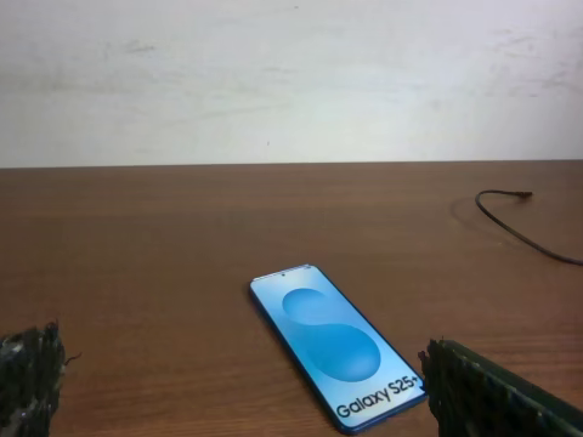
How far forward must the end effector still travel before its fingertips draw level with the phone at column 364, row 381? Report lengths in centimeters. 13.0
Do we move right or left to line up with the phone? right
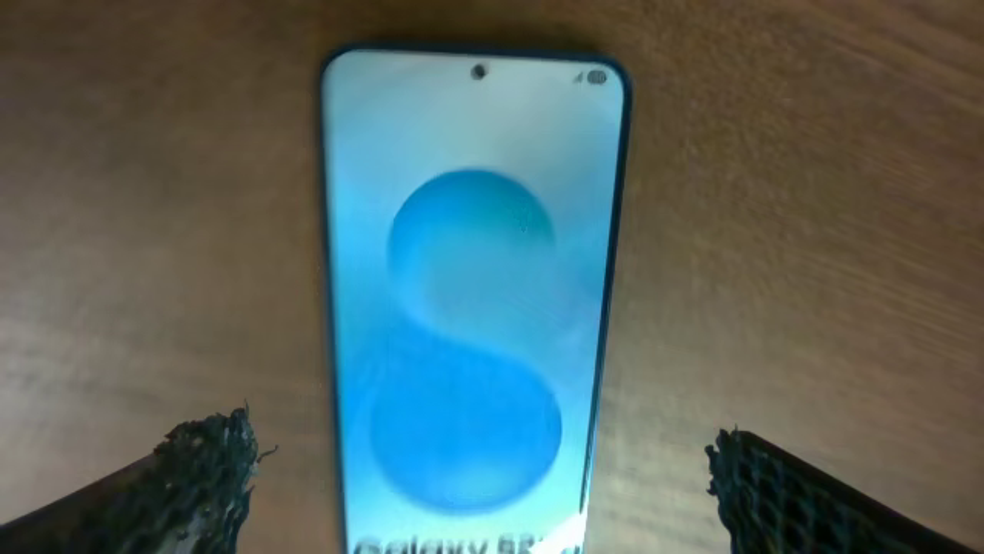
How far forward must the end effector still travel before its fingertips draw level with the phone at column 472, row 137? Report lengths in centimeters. 5.8
